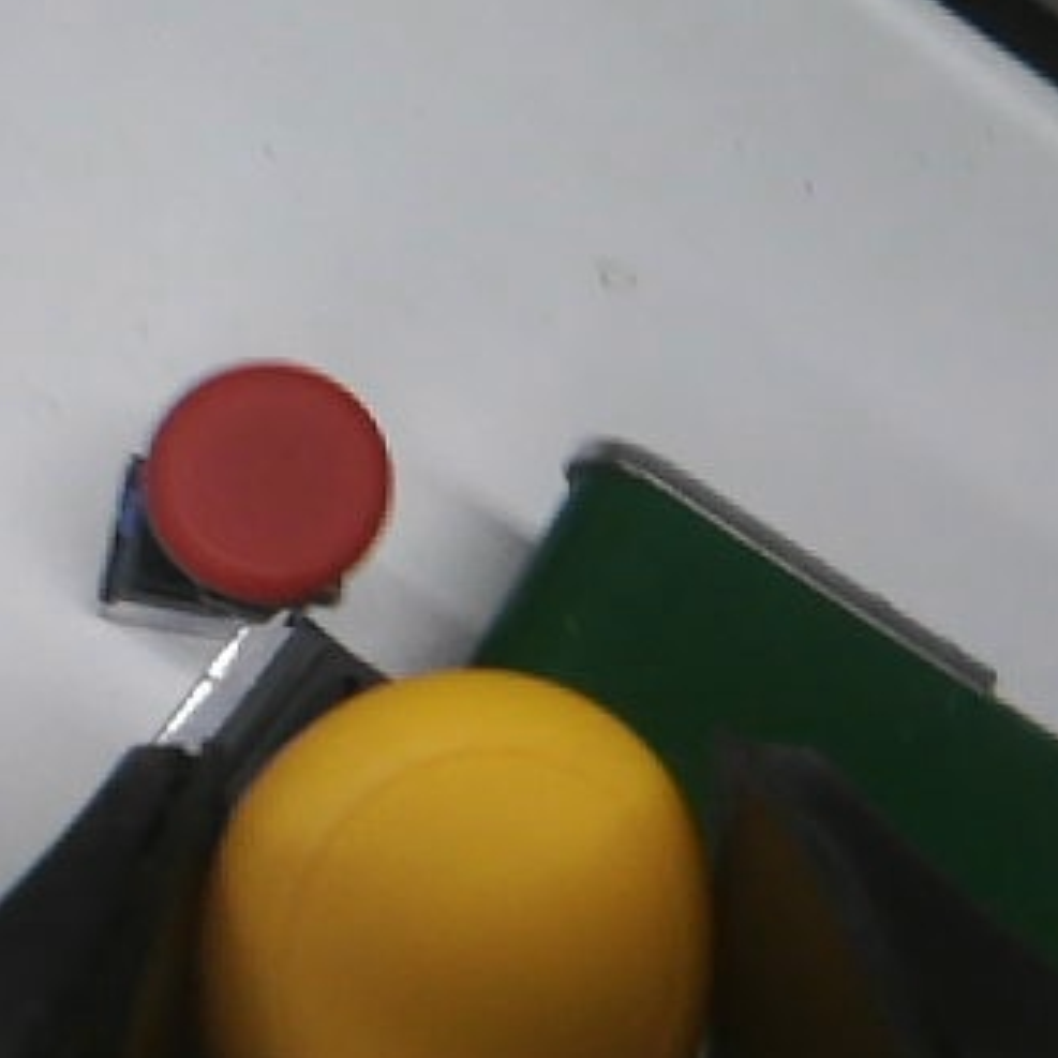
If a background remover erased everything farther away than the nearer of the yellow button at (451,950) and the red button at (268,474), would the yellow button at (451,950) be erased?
No

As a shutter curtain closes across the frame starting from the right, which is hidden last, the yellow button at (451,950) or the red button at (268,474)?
The red button

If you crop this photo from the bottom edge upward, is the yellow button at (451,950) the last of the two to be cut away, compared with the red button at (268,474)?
No

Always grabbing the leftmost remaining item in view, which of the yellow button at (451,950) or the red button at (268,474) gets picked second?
The yellow button

